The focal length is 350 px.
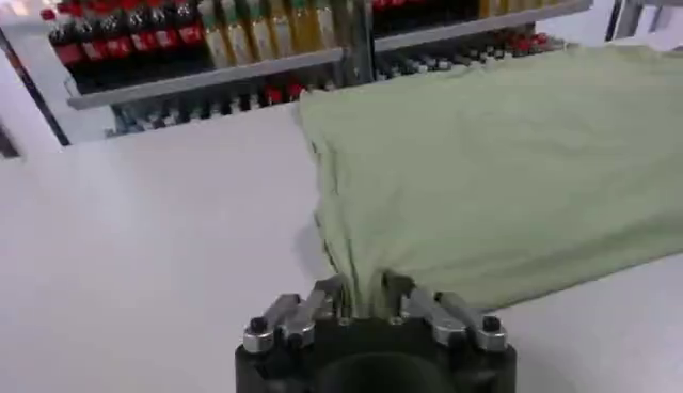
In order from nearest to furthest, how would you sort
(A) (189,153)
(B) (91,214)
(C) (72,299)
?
1. (C) (72,299)
2. (B) (91,214)
3. (A) (189,153)

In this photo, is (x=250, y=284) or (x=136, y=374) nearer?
(x=136, y=374)

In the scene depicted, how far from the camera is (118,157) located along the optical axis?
1.374 feet

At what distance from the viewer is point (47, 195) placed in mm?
368

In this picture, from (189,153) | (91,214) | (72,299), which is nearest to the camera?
(72,299)

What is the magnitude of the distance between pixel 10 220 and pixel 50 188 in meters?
0.053

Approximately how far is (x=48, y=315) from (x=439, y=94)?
444mm

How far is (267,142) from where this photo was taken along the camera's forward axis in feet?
1.311

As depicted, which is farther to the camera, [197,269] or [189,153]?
[189,153]

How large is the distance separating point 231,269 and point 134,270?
0.249ft

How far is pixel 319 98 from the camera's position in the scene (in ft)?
1.618

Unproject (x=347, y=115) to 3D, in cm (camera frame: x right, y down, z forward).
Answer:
(0.6, -10.5, 43.6)

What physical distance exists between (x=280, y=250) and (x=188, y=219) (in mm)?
99

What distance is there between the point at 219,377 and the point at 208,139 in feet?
1.012

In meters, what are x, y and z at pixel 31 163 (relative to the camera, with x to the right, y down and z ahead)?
(-0.390, -0.047, 0.438)

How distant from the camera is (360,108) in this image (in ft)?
1.475

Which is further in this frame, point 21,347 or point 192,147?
point 192,147

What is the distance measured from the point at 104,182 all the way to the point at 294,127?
0.215 meters

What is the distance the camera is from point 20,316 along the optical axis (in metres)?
0.239

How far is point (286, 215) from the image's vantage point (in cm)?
29.1

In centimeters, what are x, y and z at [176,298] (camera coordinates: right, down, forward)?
(-11.1, 6.5, 23.4)

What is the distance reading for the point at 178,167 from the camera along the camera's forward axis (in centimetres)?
37.9

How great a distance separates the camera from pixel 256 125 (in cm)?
44.1
